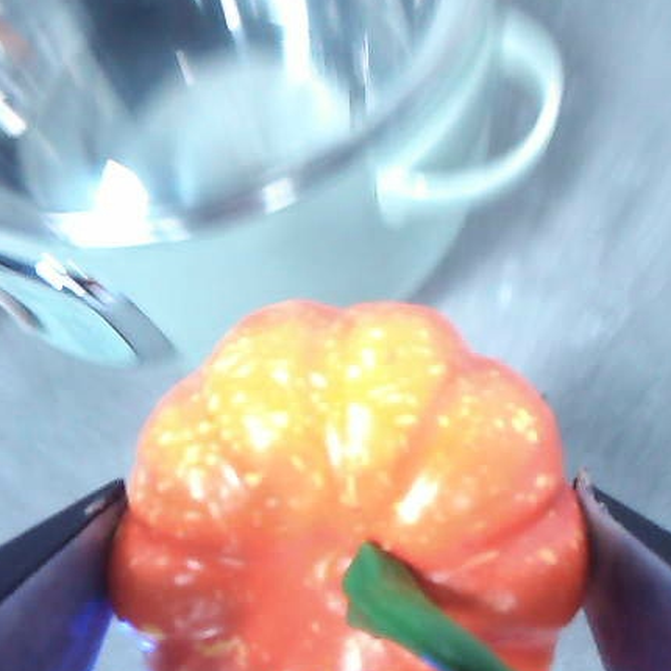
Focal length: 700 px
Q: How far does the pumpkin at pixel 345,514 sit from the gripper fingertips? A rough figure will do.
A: About 3 centimetres
